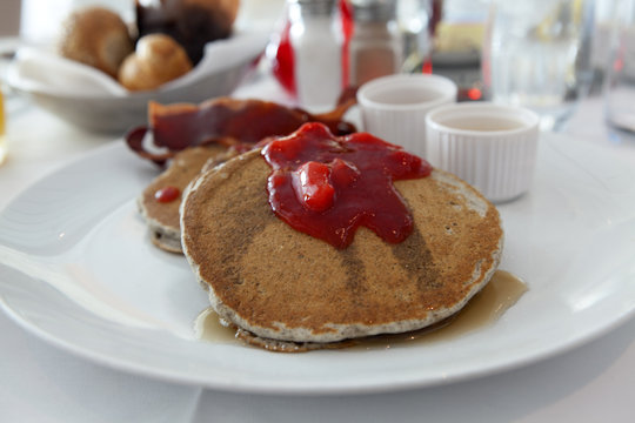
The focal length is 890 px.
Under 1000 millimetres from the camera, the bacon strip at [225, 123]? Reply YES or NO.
YES
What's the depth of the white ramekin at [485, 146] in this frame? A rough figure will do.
452 millimetres
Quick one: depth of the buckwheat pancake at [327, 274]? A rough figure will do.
364 millimetres
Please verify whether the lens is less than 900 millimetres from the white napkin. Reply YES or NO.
YES
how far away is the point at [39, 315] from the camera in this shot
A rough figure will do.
355 millimetres
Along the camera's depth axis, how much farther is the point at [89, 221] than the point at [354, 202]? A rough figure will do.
66 millimetres
